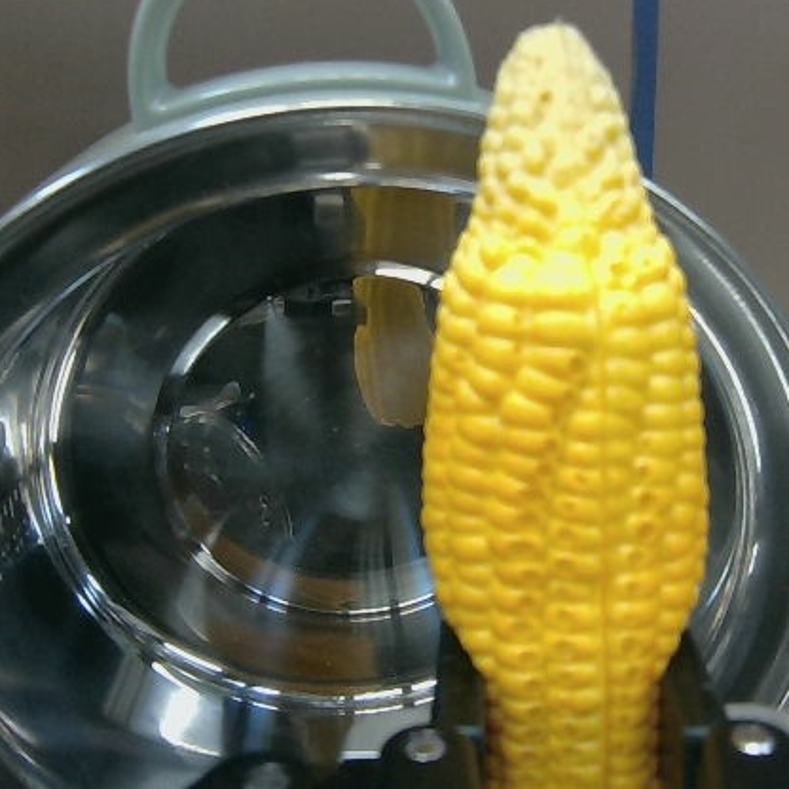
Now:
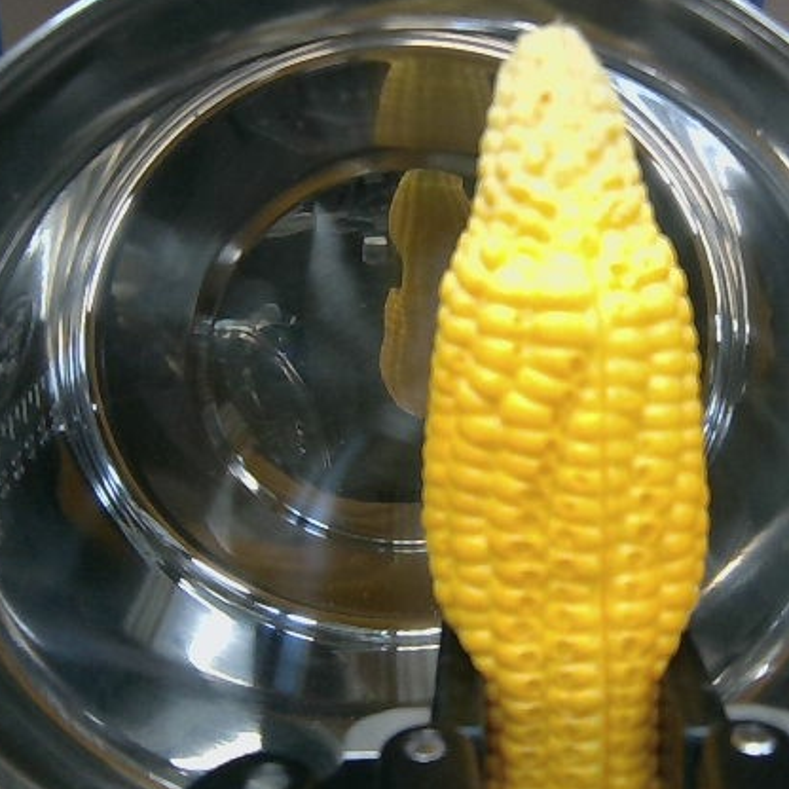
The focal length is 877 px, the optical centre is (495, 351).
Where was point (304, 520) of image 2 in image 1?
[265, 598]
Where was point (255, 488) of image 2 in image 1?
[218, 573]
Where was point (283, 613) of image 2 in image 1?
[248, 686]
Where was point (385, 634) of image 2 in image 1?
[343, 699]
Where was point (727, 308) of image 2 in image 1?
hidden
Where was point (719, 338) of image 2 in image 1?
hidden
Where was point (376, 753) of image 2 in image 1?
on the gripper
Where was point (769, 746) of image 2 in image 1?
on the gripper
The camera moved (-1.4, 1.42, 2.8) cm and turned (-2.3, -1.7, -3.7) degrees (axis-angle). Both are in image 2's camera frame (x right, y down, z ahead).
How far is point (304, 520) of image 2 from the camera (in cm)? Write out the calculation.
Match in image 1: (265, 598)
Lens distortion: small
Without the rotation = (265, 598) rotated by (2.3, 1.7, 3.7) degrees = (281, 545)
Disparity in y = 545 − 520 = 25 px
Pixels from centre = 545 − 351 = 194 px
Depth = (focal length × move down − pixels from centre × move ahead) / disparity = (877 × 1.42 − 194 × 2.8) / 25 = (1245.34 − 543.2) / 25 = 702.14 / 25 = 28.1 cm
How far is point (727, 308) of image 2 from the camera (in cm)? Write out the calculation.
Match in image 1: hidden, so can't triangulate
Depth ≈ 25.0 cm
